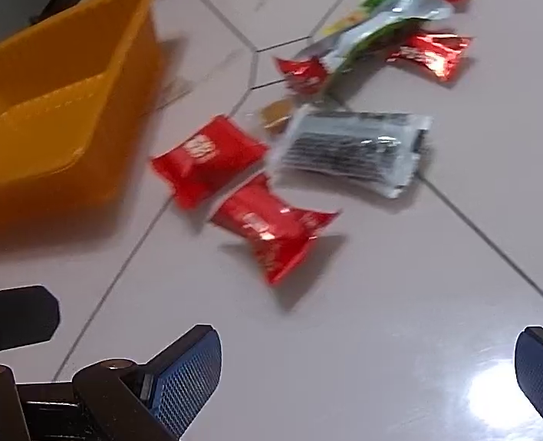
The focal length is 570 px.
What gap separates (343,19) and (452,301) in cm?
23.5

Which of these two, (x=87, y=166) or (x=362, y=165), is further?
(x=87, y=166)

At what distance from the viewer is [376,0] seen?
1.316 ft

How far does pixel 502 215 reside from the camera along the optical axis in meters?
0.271

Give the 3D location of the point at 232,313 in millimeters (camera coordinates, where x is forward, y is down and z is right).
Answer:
(306, 50, -22)

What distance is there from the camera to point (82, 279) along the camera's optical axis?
37.1 cm

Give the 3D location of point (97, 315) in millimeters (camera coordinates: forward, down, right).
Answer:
(347, 59, -111)

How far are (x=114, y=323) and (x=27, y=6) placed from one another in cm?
270.5

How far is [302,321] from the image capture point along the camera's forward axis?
0.939 feet

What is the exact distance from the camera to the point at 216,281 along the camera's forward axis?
1.062 feet

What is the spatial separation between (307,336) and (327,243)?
0.054 m

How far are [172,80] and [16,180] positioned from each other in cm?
16.7

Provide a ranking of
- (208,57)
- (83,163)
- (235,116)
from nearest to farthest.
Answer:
(83,163) → (235,116) → (208,57)

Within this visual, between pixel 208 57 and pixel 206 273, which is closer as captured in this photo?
pixel 206 273

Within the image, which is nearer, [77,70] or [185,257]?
[185,257]

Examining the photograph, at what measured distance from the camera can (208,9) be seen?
0.517 metres

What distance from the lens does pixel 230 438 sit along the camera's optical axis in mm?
265

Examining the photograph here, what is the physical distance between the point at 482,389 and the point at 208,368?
0.154 metres

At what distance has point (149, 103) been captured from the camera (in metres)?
0.457

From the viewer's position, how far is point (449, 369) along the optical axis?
0.240m

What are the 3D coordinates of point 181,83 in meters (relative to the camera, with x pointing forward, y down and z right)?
(0.457, -0.111, -0.076)

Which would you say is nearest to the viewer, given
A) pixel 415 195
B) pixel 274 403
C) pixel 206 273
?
pixel 274 403

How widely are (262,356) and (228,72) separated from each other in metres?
0.242
